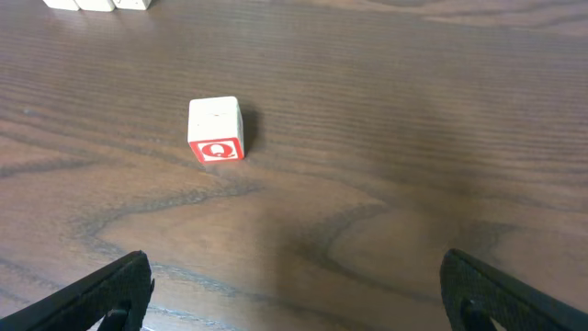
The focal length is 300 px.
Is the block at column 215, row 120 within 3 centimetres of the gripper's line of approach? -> no
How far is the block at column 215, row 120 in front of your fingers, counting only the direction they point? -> 0.103 metres
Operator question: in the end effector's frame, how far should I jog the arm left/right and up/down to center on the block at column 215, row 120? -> 0.046 metres to the left; 0.020 metres up
